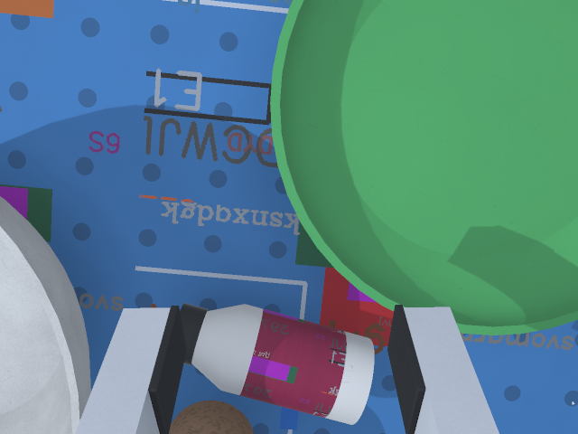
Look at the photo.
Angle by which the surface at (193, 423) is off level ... 85 degrees
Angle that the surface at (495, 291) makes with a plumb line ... 56 degrees
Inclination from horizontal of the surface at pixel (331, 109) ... 22 degrees
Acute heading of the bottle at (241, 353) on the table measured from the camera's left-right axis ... 16 degrees
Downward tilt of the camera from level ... 82 degrees
